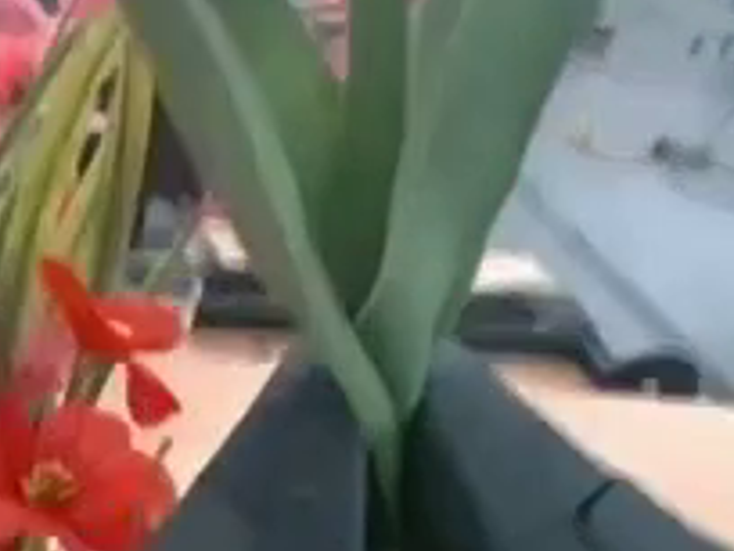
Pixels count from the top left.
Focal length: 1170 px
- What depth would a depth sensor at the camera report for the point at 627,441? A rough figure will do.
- 53 centimetres.
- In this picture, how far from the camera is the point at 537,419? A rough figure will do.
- 9 centimetres.
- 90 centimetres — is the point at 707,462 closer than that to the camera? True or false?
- True.
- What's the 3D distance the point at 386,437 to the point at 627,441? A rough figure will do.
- 46 centimetres.
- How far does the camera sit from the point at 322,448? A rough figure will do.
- 8 centimetres.
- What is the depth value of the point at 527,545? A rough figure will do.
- 7 centimetres.
